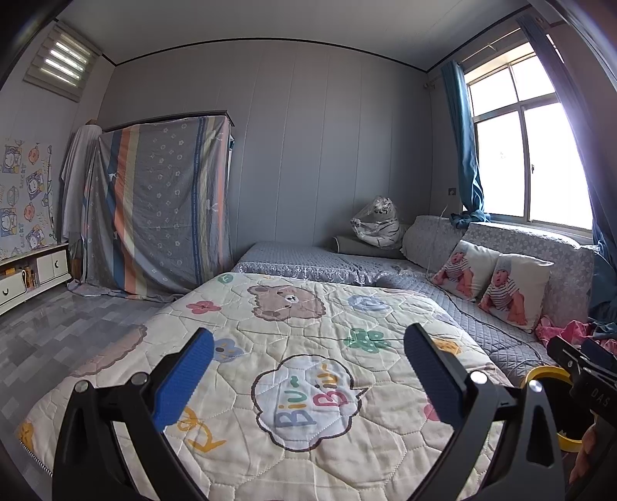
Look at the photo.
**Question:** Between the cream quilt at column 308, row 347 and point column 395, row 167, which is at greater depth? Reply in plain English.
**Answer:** Measured from the camera, the farther of the cream quilt at column 308, row 347 and point column 395, row 167 is point column 395, row 167.

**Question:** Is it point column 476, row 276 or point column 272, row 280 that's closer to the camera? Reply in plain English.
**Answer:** Checking point column 476, row 276 against point column 272, row 280, the one with less depth is point column 272, row 280.

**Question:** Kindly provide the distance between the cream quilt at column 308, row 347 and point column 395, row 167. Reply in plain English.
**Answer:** distance from the cream quilt at column 308, row 347 to point column 395, row 167 is roughly 2.552 meters

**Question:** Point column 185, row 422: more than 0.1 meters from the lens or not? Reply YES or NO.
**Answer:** YES

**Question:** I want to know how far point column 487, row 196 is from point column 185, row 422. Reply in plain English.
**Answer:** The direct distance between point column 487, row 196 and point column 185, row 422 works out to 2.529 meters.

